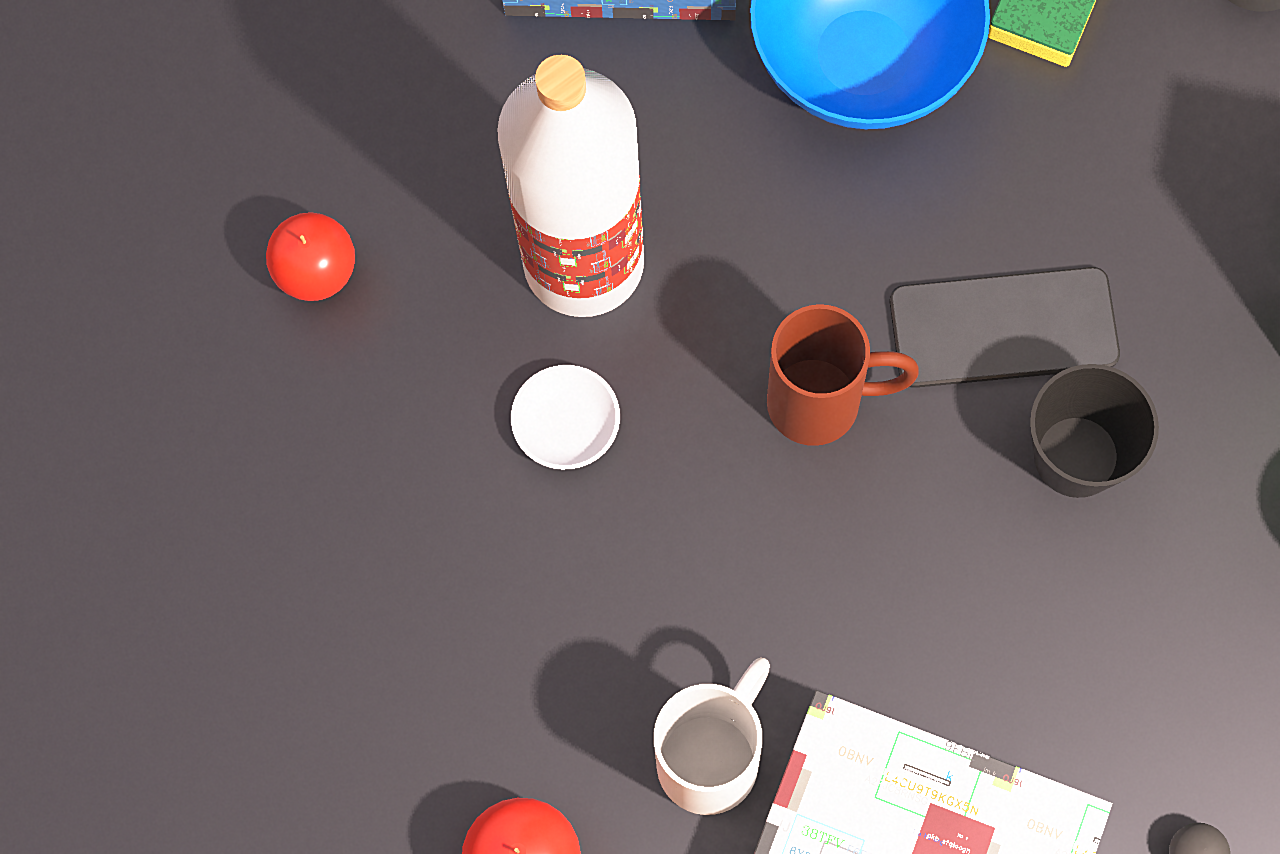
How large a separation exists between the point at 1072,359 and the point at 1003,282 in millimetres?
75

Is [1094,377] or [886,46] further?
[886,46]

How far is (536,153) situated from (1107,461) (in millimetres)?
480

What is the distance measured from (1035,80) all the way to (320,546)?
624 mm

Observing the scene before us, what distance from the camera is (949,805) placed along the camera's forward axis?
5.132 feet

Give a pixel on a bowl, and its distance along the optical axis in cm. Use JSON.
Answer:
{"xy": [565, 417], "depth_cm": 170.2}

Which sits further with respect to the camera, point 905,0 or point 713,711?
point 905,0

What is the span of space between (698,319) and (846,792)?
0.365 m

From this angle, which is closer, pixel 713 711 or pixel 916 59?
pixel 713 711

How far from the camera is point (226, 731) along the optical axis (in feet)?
5.406

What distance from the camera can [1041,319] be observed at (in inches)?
67.35

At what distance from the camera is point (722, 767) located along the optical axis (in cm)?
162.9

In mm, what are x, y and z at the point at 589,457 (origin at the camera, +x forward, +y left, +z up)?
(1683, 35, -21)

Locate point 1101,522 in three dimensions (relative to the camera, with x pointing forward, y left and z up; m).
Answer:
(1.676, -0.322, -0.067)

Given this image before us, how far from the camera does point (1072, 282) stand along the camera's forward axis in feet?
5.637

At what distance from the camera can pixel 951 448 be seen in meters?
1.694

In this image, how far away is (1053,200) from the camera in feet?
5.726

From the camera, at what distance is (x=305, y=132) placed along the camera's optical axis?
1.774m
